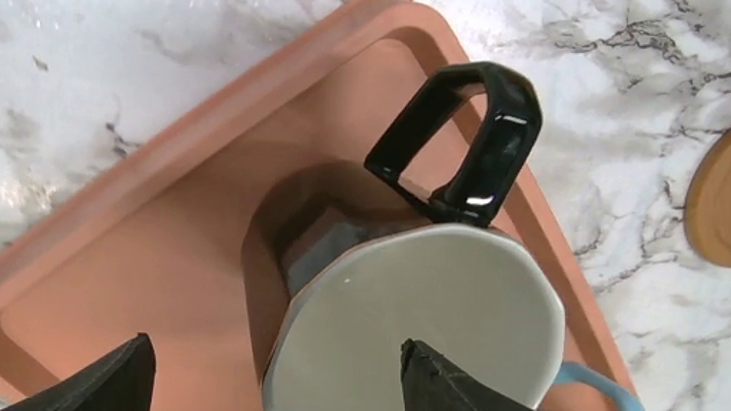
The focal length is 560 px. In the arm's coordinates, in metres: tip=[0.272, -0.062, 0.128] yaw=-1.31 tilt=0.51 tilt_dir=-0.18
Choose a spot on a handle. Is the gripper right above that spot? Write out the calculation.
Handle: at (471, 199)
Going straight down, the gripper lands at: (277, 349)
Gap right in the picture ≈ 0.050 m
Gap up in the picture ≈ 0.039 m
Picture right, in the arm's axes = (cos(yaw), sin(yaw)) = (cos(-1.31), sin(-1.31)) = (0.258, -0.966)
Picture up, in the arm's axes = (-sin(yaw), cos(yaw)) = (0.966, 0.258)
Move = gap right × picture right + gap up × picture up = 0.050 × (0.258, -0.966) + 0.039 × (0.966, 0.258) = (0.051, -0.038) m
Goal = tip + move = (0.272, -0.062) + (0.051, -0.038) = (0.323, -0.100) m
Distance to move = √(0.051² + (-0.038)²) = 0.064 m
Lined up (within 0.02 m)? 0.064 ≥ 0.02, so no
